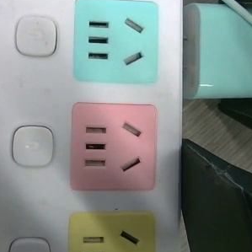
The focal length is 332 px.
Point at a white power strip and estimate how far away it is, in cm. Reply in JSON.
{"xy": [42, 85], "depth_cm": 12.5}
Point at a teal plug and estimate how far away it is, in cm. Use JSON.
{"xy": [236, 51], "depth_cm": 13.8}
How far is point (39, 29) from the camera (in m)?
0.12
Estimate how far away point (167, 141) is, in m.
0.13
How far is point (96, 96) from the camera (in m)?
0.13
